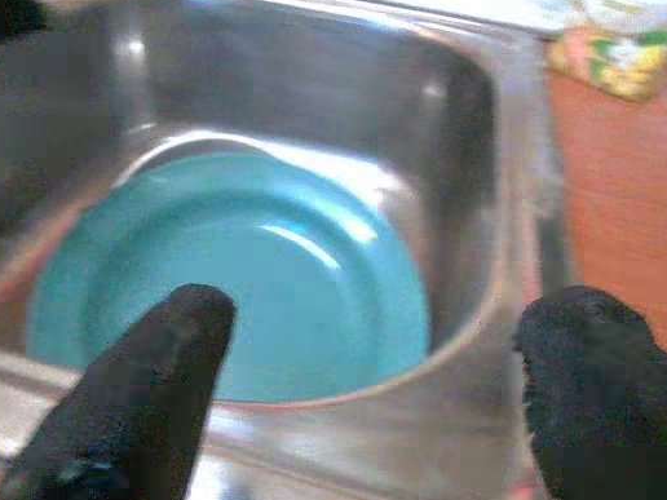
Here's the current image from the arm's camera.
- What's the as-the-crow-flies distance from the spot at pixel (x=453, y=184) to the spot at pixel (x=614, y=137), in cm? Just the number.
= 11.0
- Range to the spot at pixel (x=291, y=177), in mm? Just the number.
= 377
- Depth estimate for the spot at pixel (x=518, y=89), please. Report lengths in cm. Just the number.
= 34.1
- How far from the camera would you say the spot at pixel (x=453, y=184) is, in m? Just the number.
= 0.385
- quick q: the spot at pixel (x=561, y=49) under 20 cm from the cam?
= No.
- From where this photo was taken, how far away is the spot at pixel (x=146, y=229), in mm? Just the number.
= 354
